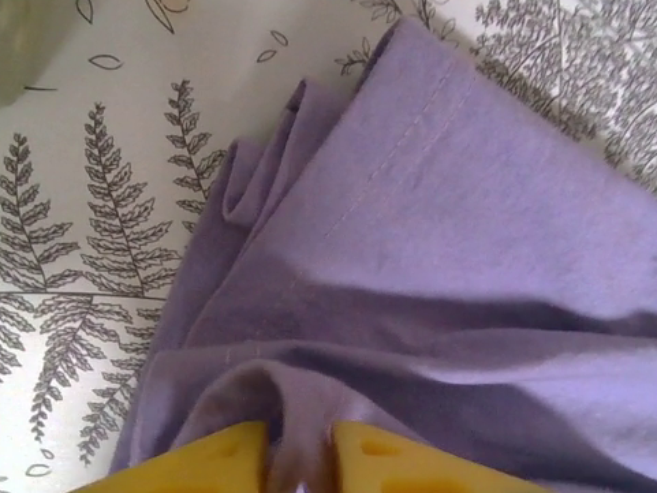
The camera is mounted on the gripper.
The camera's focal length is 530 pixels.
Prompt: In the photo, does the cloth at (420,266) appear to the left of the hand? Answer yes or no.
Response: no

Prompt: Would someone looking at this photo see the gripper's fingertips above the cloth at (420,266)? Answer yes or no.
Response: no

